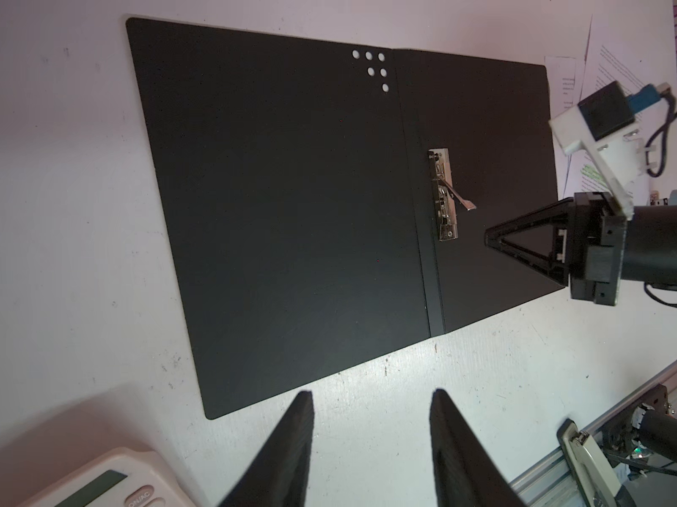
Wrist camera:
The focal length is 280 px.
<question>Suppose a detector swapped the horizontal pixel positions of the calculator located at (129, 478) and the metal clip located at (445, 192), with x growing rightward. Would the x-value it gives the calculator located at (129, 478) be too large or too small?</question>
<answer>too large</answer>
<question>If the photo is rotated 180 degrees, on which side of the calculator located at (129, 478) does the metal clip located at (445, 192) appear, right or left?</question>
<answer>left</answer>
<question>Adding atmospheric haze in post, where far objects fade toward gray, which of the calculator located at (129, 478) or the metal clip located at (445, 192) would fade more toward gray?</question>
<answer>the metal clip</answer>
